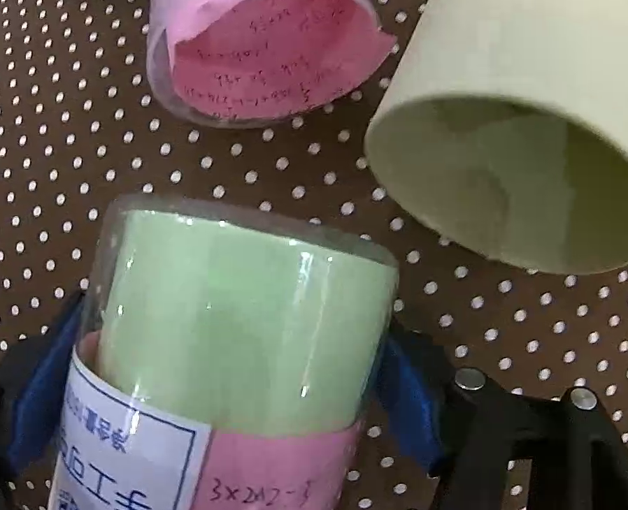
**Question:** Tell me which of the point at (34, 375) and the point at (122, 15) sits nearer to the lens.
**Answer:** The point at (34, 375).

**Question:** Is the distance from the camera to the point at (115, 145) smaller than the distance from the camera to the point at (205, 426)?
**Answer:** No.

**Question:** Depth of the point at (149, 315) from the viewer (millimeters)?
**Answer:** 70 mm.

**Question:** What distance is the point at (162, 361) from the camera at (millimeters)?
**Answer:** 68 mm.

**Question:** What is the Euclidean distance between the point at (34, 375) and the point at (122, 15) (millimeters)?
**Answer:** 150 mm.

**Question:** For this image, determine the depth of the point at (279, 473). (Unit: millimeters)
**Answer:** 75 mm.

